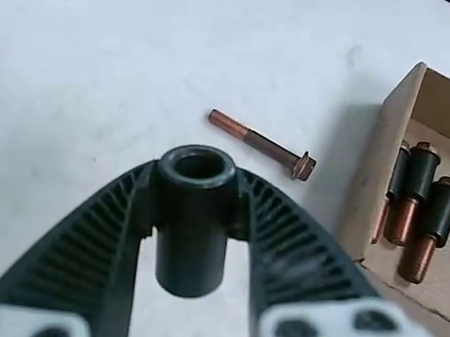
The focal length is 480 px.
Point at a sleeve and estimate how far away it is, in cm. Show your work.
Pixel: (194, 250)
Opposite edges: (195, 145), (203, 295)
Apparent size = sqrt((203 - 195)^2 + (295 - 145)^2) = 150 px
Real size: about 4.2 cm
Distance = focal length * real size / apparent size = 480 * 4.2 / 150 = 13.4 cm
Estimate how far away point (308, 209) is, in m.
0.296
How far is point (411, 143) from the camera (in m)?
0.337
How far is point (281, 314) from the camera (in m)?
0.077
